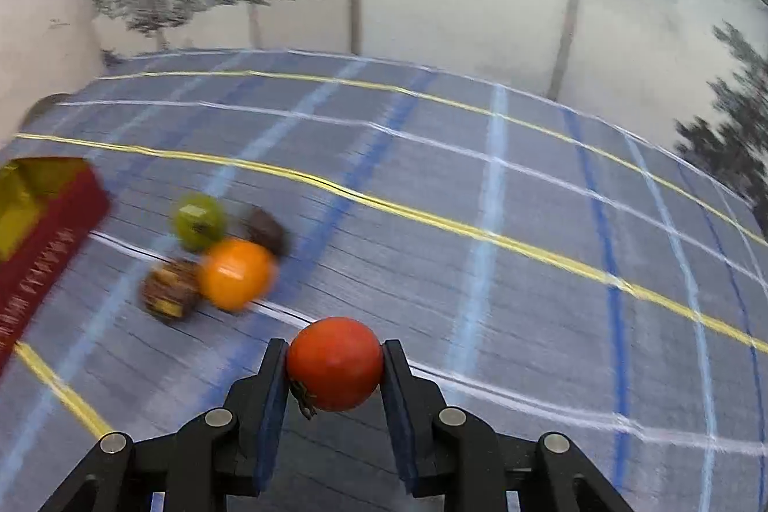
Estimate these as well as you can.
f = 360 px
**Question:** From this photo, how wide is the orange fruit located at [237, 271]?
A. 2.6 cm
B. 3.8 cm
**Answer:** B.

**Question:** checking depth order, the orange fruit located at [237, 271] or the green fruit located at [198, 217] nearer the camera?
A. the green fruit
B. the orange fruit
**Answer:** B.

